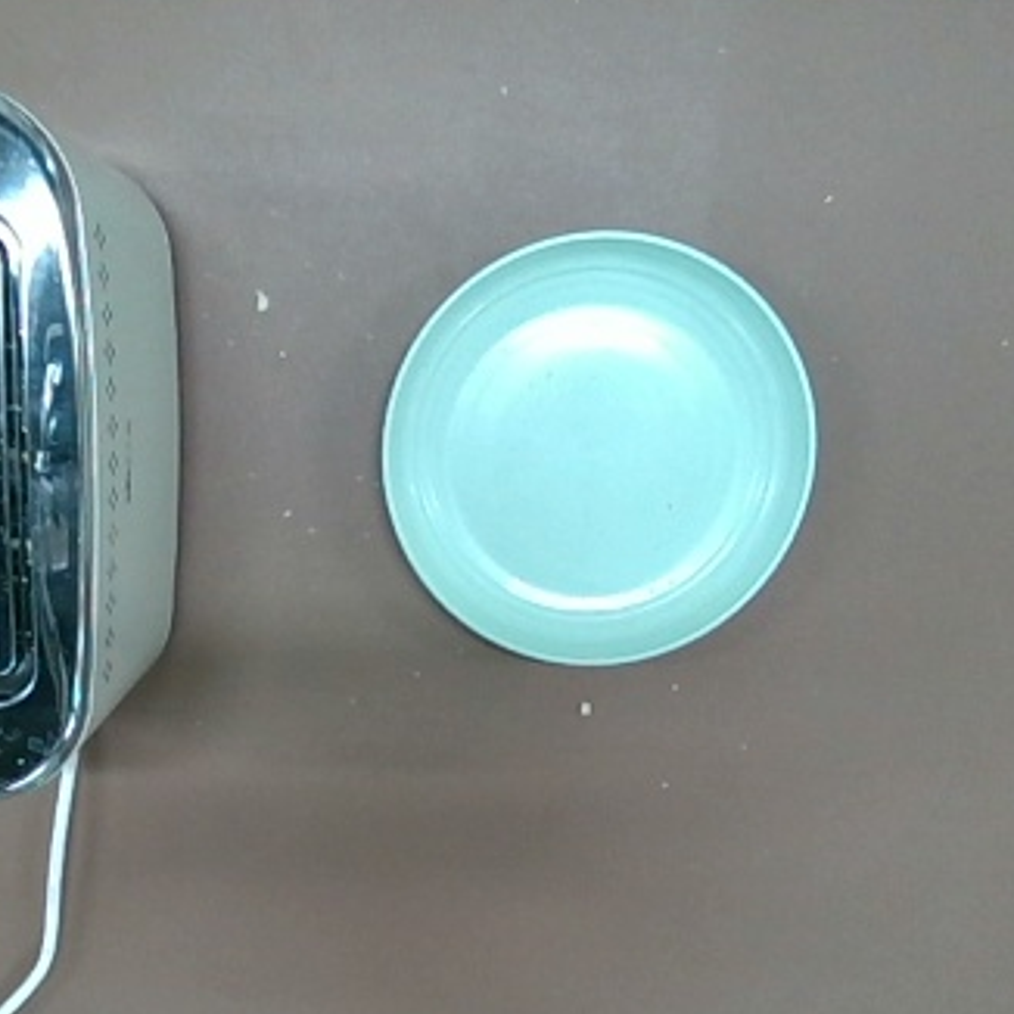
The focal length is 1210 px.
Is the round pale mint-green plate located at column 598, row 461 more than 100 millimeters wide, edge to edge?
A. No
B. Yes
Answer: B
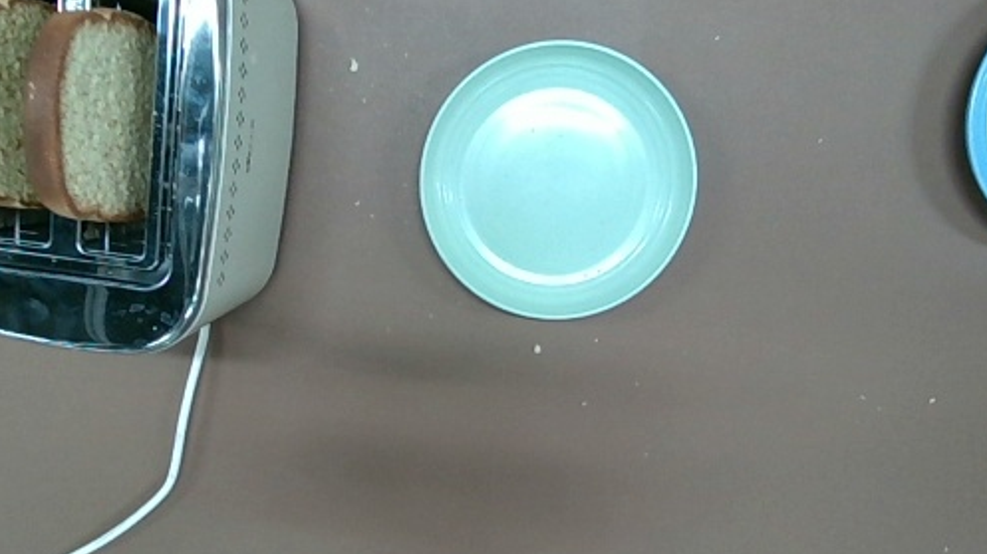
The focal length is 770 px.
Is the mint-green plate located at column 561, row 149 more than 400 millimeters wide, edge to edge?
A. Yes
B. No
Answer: B
